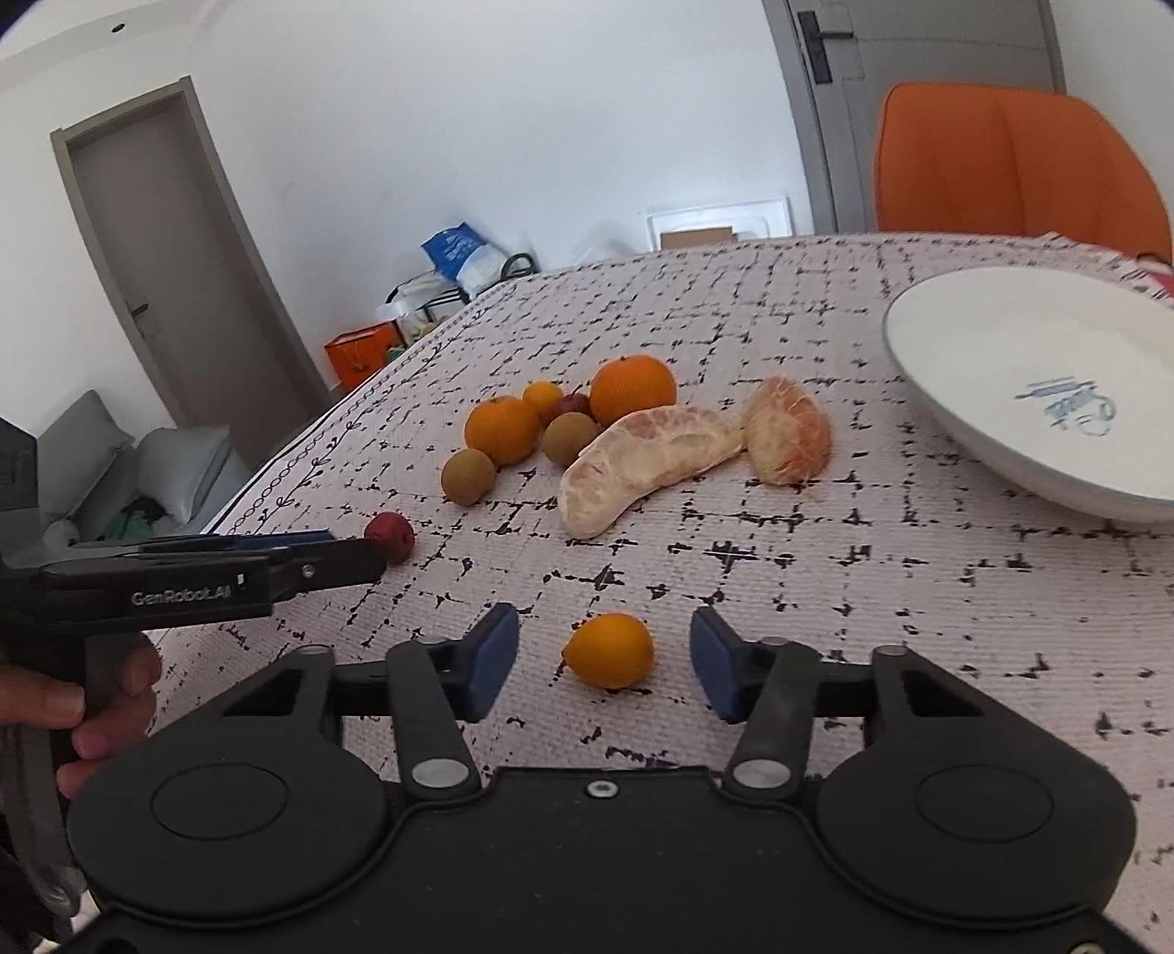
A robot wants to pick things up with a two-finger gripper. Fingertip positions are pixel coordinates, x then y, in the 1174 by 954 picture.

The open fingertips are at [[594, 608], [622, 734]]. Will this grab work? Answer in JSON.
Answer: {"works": true}

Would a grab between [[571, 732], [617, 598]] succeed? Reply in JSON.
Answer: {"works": true}

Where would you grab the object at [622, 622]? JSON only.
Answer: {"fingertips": [[539, 677], [685, 632]]}

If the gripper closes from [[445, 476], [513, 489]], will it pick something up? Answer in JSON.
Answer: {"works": true}

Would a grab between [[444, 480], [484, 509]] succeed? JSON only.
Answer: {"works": true}

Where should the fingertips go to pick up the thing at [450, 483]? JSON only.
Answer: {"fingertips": [[431, 495], [517, 476]]}

